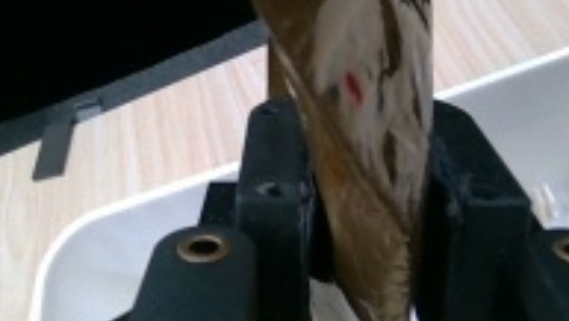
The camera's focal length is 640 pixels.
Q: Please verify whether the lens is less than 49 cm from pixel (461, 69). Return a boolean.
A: True
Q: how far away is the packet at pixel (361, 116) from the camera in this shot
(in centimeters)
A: Approximately 6.9 cm
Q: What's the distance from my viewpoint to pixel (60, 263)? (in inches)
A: Approximately 9.8 in
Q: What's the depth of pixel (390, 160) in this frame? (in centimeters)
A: Approximately 7.2 cm
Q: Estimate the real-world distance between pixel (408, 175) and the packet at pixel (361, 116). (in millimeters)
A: Approximately 10 mm
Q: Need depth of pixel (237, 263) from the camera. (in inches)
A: Approximately 2.7 in
